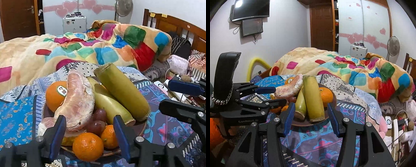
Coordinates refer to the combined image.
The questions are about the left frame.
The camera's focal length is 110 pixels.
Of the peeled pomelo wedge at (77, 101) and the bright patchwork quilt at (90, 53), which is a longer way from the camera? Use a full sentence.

Between the peeled pomelo wedge at (77, 101) and the bright patchwork quilt at (90, 53), the one lying at greater depth is the bright patchwork quilt.

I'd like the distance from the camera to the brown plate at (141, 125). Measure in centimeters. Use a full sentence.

In this image, the depth of the brown plate at (141, 125) is roughly 16.7 cm.

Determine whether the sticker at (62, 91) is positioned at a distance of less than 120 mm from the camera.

No.

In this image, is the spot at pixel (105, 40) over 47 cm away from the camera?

Yes.

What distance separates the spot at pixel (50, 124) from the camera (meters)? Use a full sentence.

From the viewpoint of this photo, the spot at pixel (50, 124) is 0.141 m away.

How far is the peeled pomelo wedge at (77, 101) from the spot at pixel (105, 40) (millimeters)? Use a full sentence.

In the real scene, the peeled pomelo wedge at (77, 101) and the spot at pixel (105, 40) are separated by 756 mm, point to point.

